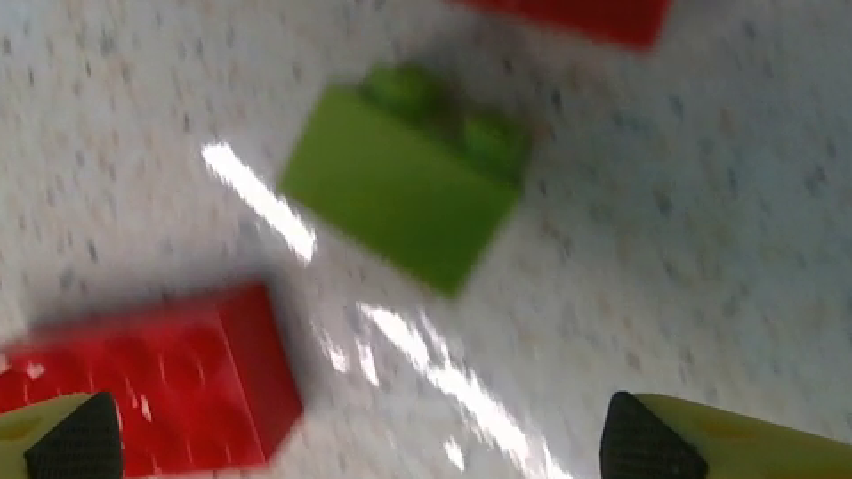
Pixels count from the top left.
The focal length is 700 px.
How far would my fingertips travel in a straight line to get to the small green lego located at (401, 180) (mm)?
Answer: 34
